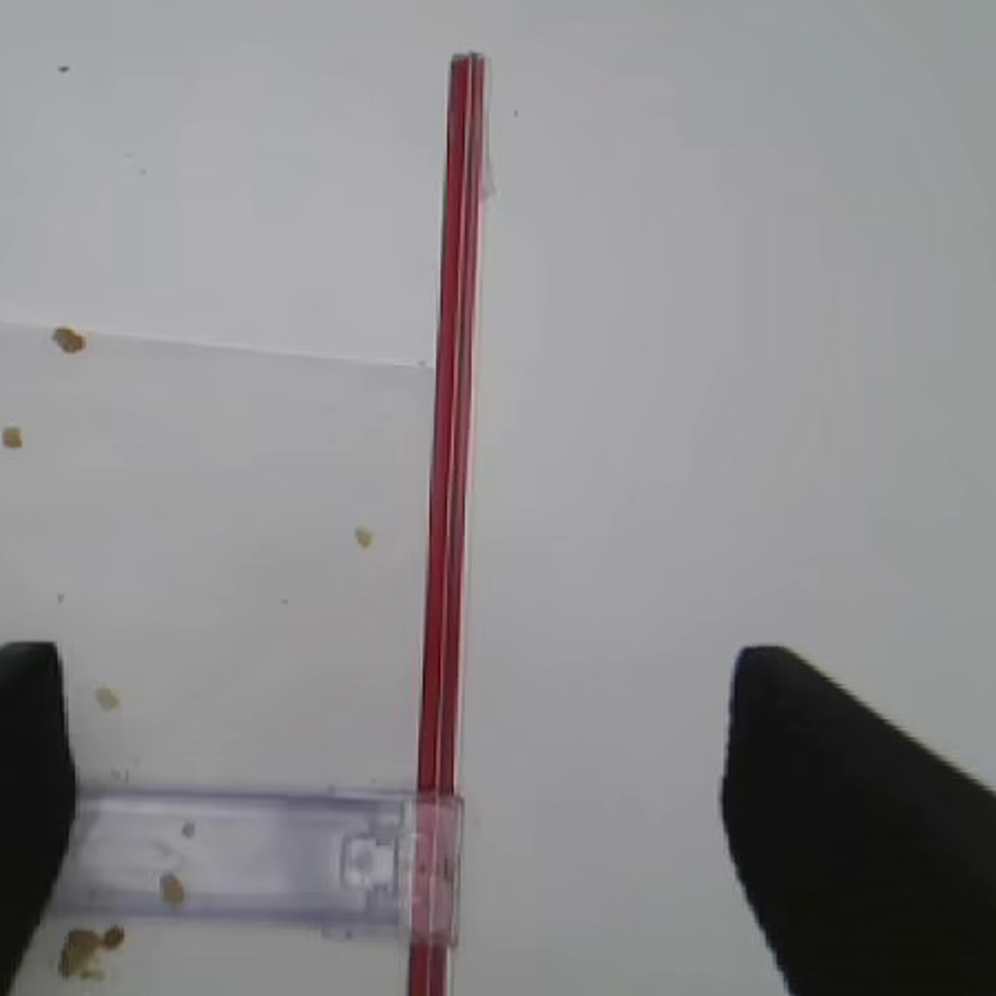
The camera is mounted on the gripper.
forward gap from the gripper tips along the gripper's pointing direction to the red strip: 24.8 cm
the red strip horizontal offset from tool tip: right: 2.3 cm
fingers-to-red strip vertical offset, tool frame: up: 5.6 cm
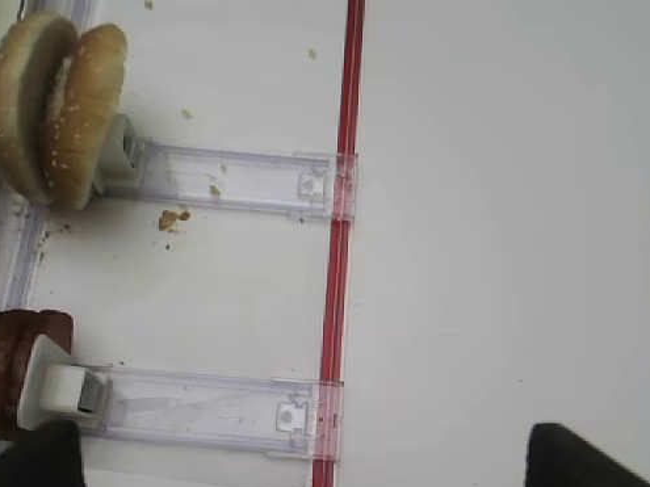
forward gap from the gripper tips along the gripper's pointing direction to the red strip: 27.6 cm
the red strip horizontal offset from tool tip: right: 2.6 cm
fingers-to-red strip vertical offset, tool frame: up: 2.3 cm
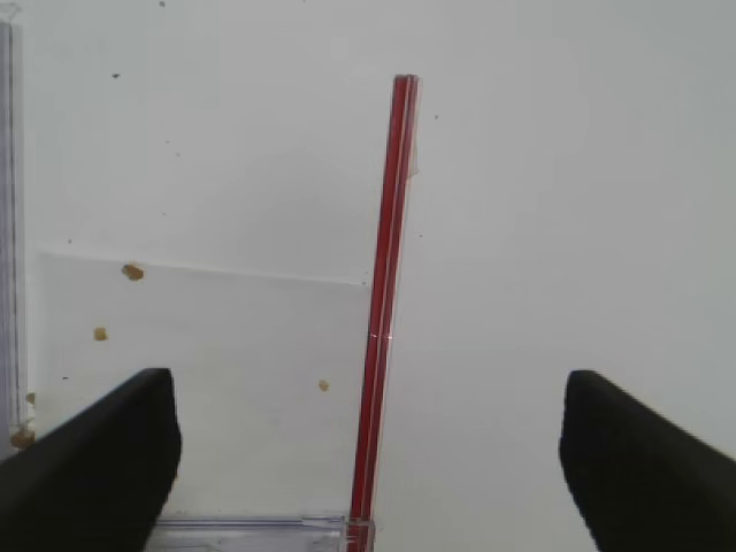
forward gap from the gripper tips along the gripper's pointing direction to the red strip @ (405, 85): 15.7 cm
the red strip horizontal offset from tool tip: right: 1.6 cm
fingers-to-red strip vertical offset, tool frame: up: 5.4 cm
